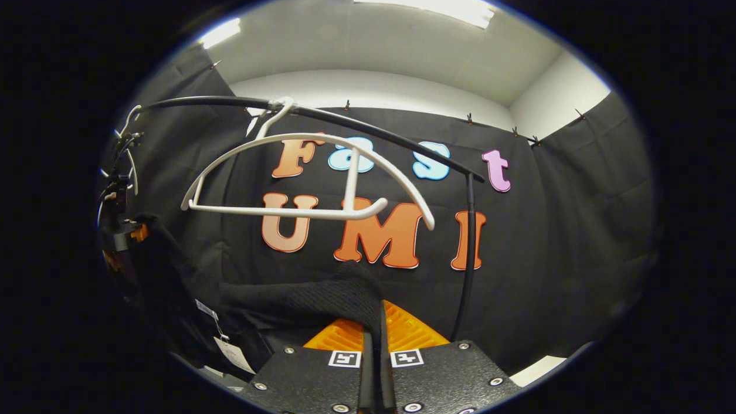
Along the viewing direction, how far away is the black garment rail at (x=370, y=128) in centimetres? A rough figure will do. From where the picture was taken, the black garment rail at (x=370, y=128) is about 28 centimeters away.
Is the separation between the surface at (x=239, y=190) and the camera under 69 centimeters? Nope
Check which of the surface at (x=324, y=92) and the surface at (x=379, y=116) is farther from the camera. Comparing how far the surface at (x=324, y=92) and the surface at (x=379, y=116) are from the camera, the farther is the surface at (x=324, y=92).
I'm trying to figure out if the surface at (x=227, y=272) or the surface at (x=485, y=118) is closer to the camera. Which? Looking at the surface at (x=227, y=272) and the surface at (x=485, y=118), what sits nearer the lens is the surface at (x=227, y=272).
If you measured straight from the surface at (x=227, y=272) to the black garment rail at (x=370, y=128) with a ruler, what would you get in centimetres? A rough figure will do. The 3D distance between the surface at (x=227, y=272) and the black garment rail at (x=370, y=128) comes to 109 centimeters.
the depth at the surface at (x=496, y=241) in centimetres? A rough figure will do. The camera's distance to the surface at (x=496, y=241) comes out to 74 centimeters.
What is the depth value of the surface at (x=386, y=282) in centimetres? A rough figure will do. The distance from the camera to the surface at (x=386, y=282) is 74 centimeters.
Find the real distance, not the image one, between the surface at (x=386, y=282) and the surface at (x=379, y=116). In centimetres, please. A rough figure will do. Between the surface at (x=386, y=282) and the surface at (x=379, y=116), the distance is 103 centimeters.
